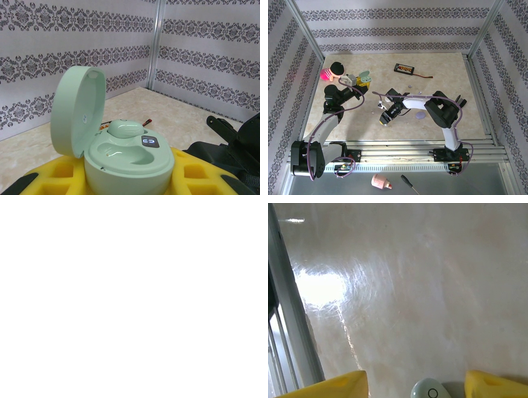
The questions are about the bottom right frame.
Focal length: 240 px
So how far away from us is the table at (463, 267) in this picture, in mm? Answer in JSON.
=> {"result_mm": 92}
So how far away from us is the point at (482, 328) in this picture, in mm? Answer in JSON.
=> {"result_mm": 89}
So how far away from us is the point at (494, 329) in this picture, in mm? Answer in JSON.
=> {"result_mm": 85}
